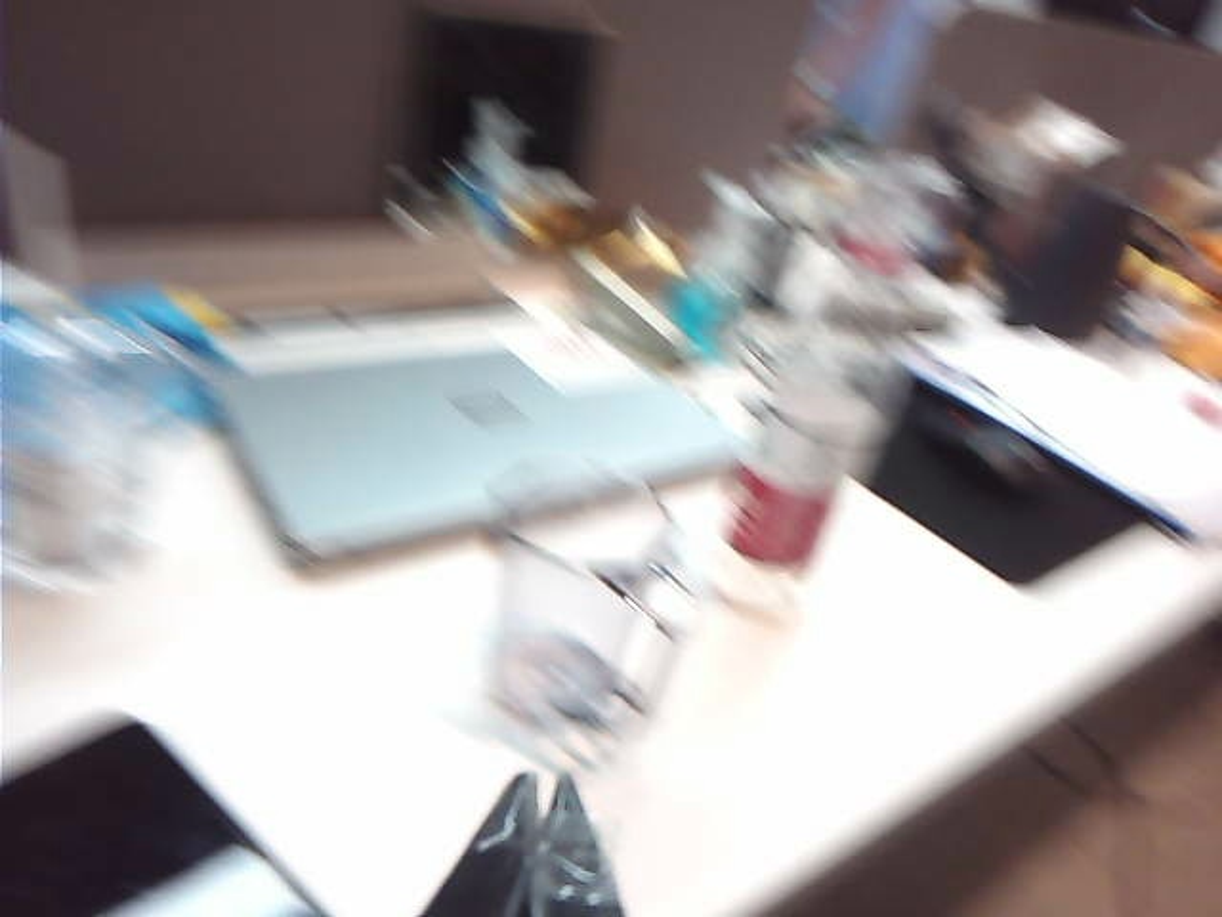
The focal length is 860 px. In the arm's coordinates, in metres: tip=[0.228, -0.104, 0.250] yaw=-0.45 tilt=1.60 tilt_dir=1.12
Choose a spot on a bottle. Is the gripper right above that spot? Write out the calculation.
Bottle: pixel (800, 457)
Going straight down, the gripper lands: below the image
Error right in the image ≈ 0.111 m
Error up in the image ≈ 0.327 m
Image right, in the arm's axes = (cos(yaw), sin(yaw)) = (cos(-0.45), sin(-0.45)) = (0.900, -0.435)
Image up, in the arm's axes = (-sin(yaw), cos(yaw)) = (0.435, 0.900)
Move = error right × image right + error up × image up = 0.111 × (0.900, -0.435) + 0.327 × (0.435, 0.900) = (0.242, 0.246) m
New position = tip + move = (0.228, -0.104) + (0.242, 0.246) = (0.470, 0.142) m
Length of the move = √(0.242² + 0.246²) = 0.345 m
Lined up (within 0.02 m)? 0.345 ≥ 0.02, so no
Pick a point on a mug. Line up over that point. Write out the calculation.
Mug: pixel (573, 640)
Going straight down, the gripper lands: below the image
Error right in the image ≈ 0.005 m
Error up in the image ≈ 0.222 m
Image right, in the arm's axes = (cos(yaw), sin(yaw)) = (cos(-0.45), sin(-0.45)) = (0.900, -0.435)
Image up, in the arm's axes = (-sin(yaw), cos(yaw)) = (0.435, 0.900)
Move = error right × image right + error up × image up = 0.005 × (0.900, -0.435) + 0.222 × (0.435, 0.900) = (0.101, 0.198) m
New position = tip + move = (0.228, -0.104) + (0.101, 0.198) = (0.329, 0.094) m
Length of the move = √(0.101² + 0.198²) = 0.222 m
Lined up already (within 0.02 m)? 0.222 ≥ 0.02, so no
